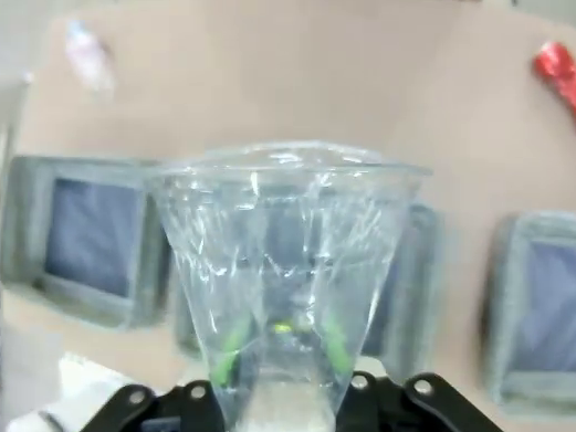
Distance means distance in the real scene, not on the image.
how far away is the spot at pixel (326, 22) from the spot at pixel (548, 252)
Roughly 405 mm
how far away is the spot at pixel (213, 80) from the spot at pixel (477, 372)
Roughly 516 mm
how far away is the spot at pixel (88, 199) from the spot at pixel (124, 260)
Roughly 116 mm
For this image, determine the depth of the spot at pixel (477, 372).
Roughly 432 mm
